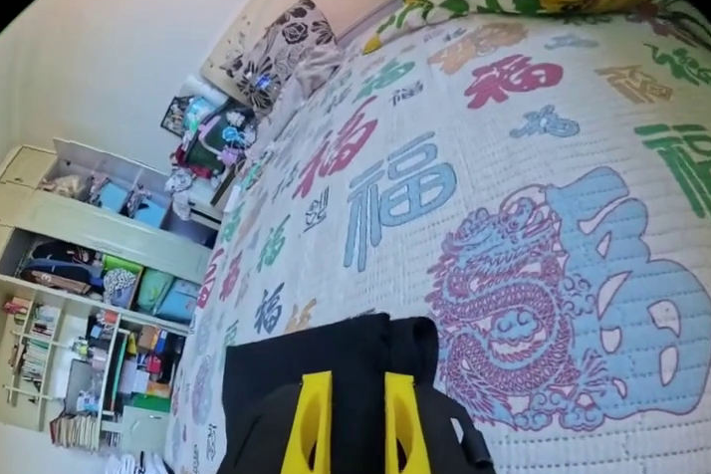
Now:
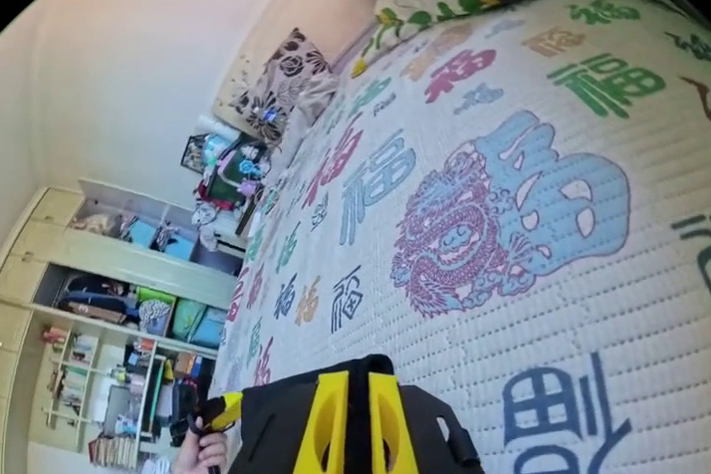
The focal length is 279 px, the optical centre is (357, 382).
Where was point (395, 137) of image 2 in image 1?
[425, 142]
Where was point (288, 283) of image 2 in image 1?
[273, 291]
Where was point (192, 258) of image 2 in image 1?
[163, 225]
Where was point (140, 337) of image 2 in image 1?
[104, 308]
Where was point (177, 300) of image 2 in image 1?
[144, 270]
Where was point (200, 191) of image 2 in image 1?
[178, 156]
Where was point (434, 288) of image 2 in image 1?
[480, 385]
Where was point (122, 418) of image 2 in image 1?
[84, 395]
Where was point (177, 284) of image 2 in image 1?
[145, 253]
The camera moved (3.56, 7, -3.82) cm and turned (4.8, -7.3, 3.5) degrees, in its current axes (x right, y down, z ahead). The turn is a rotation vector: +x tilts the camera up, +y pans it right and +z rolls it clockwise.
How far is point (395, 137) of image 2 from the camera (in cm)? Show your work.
Match in image 1: (425, 142)
Lens distortion: too large to triangulate
Depth ≈ 26.2 cm
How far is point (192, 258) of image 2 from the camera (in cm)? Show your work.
Match in image 1: (163, 225)
Lens distortion: too large to triangulate
Depth ≈ 226.7 cm
